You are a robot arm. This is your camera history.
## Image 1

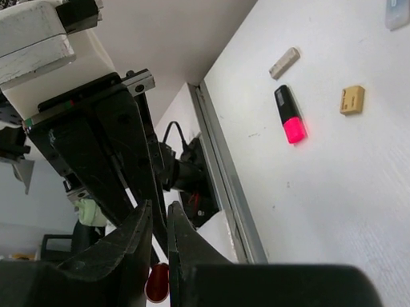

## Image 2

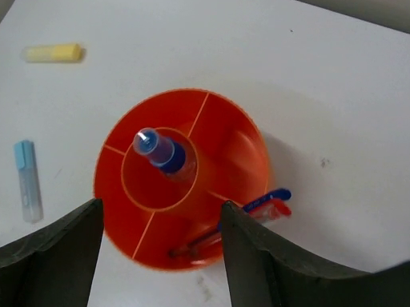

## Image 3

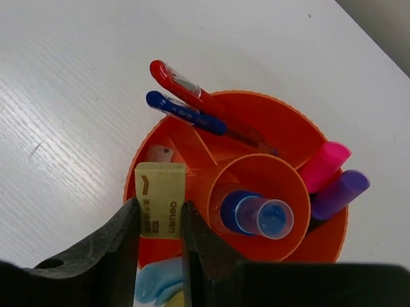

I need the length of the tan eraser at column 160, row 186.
34 millimetres
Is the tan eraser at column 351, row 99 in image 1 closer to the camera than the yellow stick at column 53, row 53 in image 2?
yes
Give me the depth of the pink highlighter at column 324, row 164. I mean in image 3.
193 millimetres
